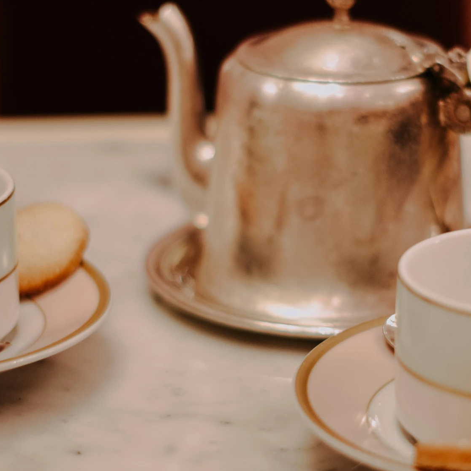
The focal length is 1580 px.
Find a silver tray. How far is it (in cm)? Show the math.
Location: (200, 304)
Edges: (148, 257), (325, 338)
Apparent size = √((325 − 148)² + (338 − 257)²) = 195 px
Real size ≈ 8.6 cm
Depth = focal length × real size ÷ apparent size = 1580 × 8.6 ÷ 195 = 69.7 cm
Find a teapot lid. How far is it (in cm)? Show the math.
Location: (339, 46)
Edges: (238, 48), (441, 48)
Apparent size = 441 − 238 = 203 px
Real size ≈ 8.7 cm
Depth = focal length × real size ÷ apparent size = 1580 × 8.7 ÷ 203 = 67.7 cm
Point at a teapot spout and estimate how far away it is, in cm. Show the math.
Location: (183, 105)
Edges: (167, 4), (203, 224)
Apparent size = √((203 − 167)² + (224 − 4)²) = 223 px
Real size ≈ 10.7 cm
Depth = focal length × real size ÷ apparent size = 1580 × 10.7 ÷ 223 = 75.8 cm
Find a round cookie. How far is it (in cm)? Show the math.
Location: (48, 246)
Edges: (34, 293), (59, 204)
Apparent size = √((59 − 34)² + (293 − 204)²) = 92 px
Real size ≈ 3.9 cm
Depth = focal length × real size ÷ apparent size = 1580 × 3.9 ÷ 92 = 67.0 cm
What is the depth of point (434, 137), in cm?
66.9
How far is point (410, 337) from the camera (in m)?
0.53
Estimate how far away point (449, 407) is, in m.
0.52
